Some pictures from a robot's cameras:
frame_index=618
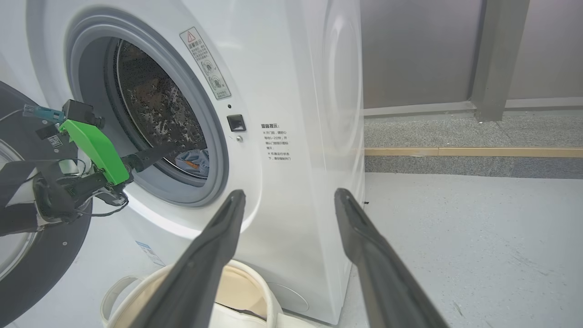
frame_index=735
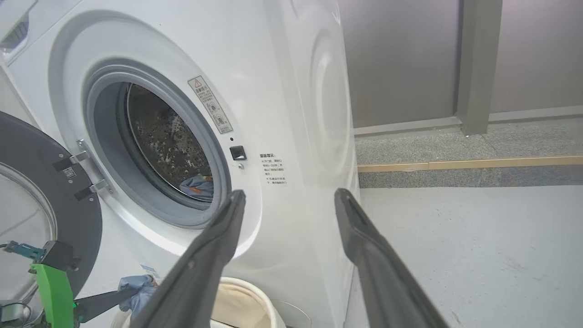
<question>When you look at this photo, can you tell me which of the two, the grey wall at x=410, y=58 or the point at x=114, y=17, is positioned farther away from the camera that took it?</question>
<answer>the grey wall at x=410, y=58</answer>
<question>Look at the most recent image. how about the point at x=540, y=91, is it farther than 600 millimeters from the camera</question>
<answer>yes</answer>
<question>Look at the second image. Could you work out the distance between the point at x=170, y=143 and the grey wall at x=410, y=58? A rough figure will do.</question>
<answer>approx. 1005 millimeters</answer>
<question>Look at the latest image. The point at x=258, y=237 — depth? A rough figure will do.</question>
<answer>approx. 390 millimeters</answer>
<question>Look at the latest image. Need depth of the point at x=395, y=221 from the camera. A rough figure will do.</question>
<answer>approx. 795 millimeters</answer>
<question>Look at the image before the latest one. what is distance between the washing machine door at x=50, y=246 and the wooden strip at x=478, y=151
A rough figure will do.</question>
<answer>approx. 1228 millimeters</answer>
